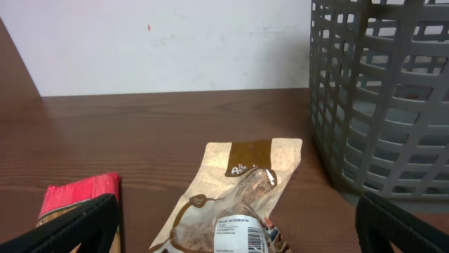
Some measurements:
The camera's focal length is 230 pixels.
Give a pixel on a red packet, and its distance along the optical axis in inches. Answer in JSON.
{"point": [77, 197], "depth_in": 11}
